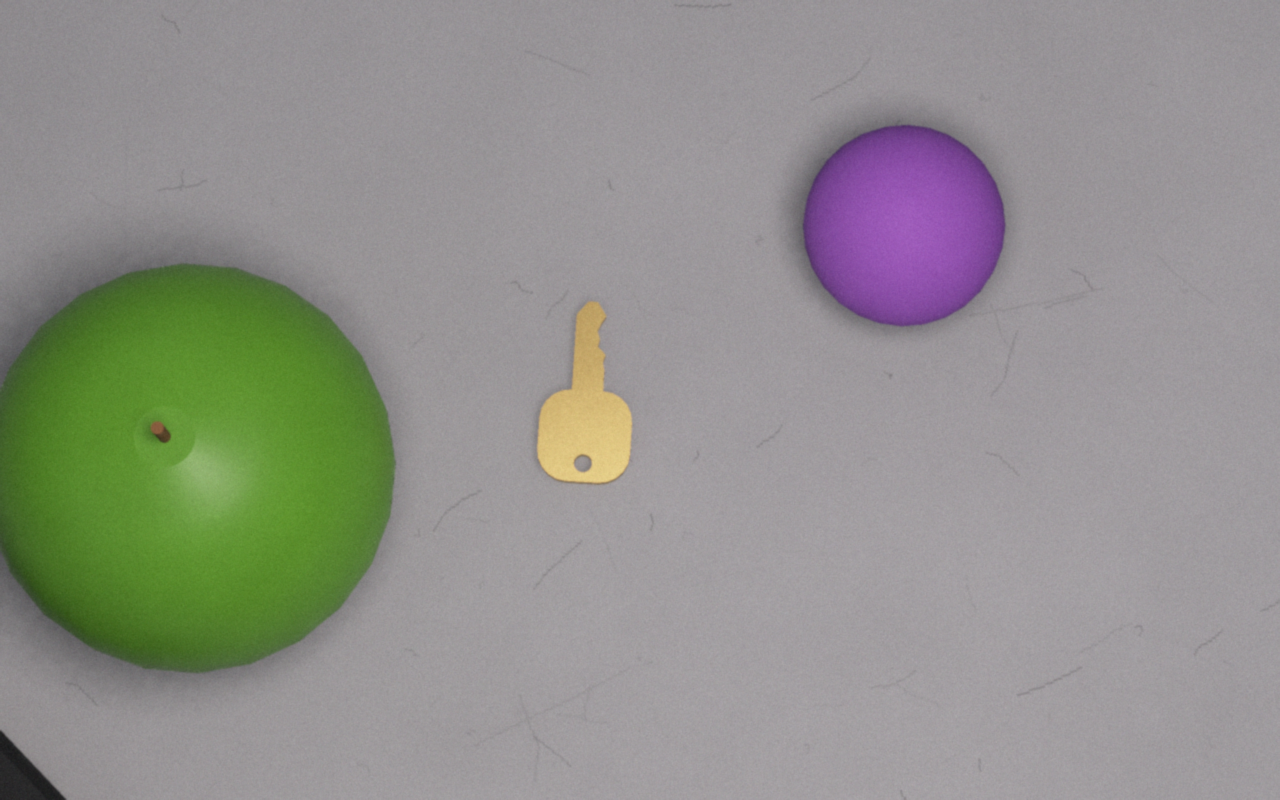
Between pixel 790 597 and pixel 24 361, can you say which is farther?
pixel 790 597

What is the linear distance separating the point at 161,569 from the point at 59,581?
0.02 metres

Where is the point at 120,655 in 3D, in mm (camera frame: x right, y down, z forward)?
(-104, 51, 684)

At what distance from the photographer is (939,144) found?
0.71 m

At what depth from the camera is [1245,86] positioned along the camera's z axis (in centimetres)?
75.1

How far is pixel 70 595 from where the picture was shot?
0.67 metres

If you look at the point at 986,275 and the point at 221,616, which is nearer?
the point at 221,616

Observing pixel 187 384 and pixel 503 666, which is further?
pixel 503 666

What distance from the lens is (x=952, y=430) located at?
29.04 inches

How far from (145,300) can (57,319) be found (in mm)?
21

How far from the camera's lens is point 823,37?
29.65 inches

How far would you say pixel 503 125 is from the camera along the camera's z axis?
75.0 centimetres

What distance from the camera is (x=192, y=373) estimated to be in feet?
2.17

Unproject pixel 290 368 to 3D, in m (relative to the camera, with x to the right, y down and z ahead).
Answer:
(-0.069, -0.006, 0.670)

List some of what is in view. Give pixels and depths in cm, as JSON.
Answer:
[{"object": "ball", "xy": [904, 225], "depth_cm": 70.2}]

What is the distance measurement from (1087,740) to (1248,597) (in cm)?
4.7

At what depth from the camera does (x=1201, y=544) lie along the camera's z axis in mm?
733

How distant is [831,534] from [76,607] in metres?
0.17
